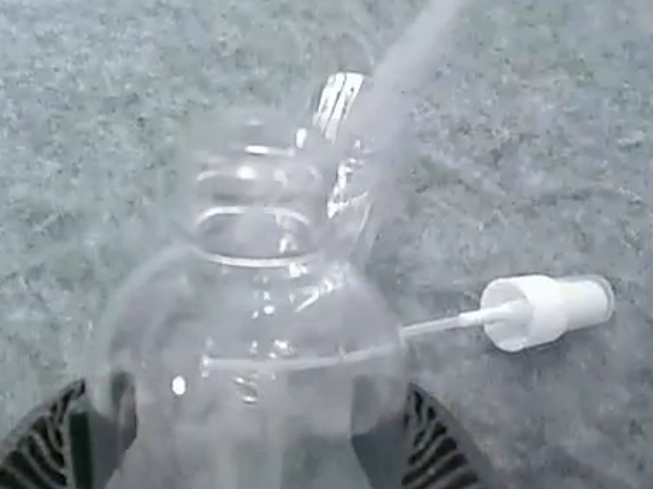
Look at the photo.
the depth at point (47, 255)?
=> Depth: 0.245 m.
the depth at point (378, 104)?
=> Depth: 0.322 m.
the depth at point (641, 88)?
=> Depth: 0.370 m.
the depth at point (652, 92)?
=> Depth: 0.370 m.
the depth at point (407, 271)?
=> Depth: 0.276 m.
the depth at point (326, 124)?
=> Depth: 0.306 m.
